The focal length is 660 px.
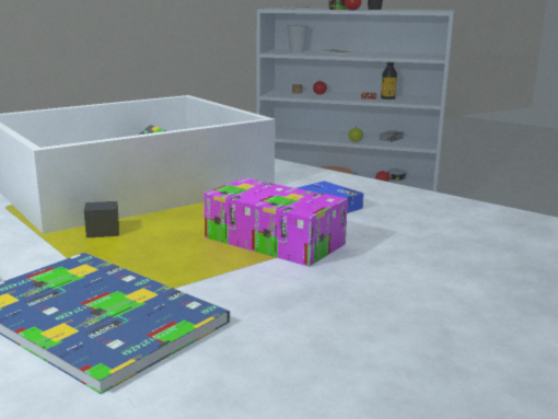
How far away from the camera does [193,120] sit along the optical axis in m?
1.310

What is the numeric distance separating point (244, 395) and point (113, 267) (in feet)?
0.939

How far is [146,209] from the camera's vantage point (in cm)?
100.5

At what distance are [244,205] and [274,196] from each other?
0.153 ft

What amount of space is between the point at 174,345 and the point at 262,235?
0.847 ft

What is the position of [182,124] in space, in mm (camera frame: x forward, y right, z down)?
(1328, -195, -172)

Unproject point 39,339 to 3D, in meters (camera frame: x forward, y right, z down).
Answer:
(0.618, -0.226, 0.123)

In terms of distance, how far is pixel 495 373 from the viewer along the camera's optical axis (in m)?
0.606

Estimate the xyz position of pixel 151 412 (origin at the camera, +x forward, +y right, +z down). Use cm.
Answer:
(53.9, -10.5, 16.7)

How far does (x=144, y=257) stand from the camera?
84.4cm

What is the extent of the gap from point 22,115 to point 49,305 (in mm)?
564

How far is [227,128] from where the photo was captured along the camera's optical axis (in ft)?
3.452

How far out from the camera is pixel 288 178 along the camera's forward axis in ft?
3.932

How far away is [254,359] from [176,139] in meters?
0.476

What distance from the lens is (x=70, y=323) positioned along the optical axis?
2.128 ft

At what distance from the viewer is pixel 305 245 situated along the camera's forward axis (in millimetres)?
818

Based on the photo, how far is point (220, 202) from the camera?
0.879 metres
